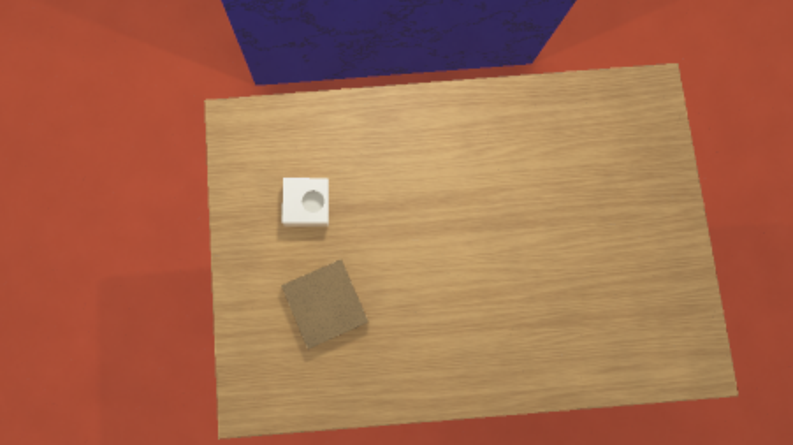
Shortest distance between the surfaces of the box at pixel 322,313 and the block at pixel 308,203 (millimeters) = 59
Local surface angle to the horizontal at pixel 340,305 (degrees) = 0
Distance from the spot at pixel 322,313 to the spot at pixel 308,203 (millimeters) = 176
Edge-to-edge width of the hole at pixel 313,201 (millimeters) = 36
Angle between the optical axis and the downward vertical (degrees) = 9
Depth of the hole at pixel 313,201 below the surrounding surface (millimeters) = 20
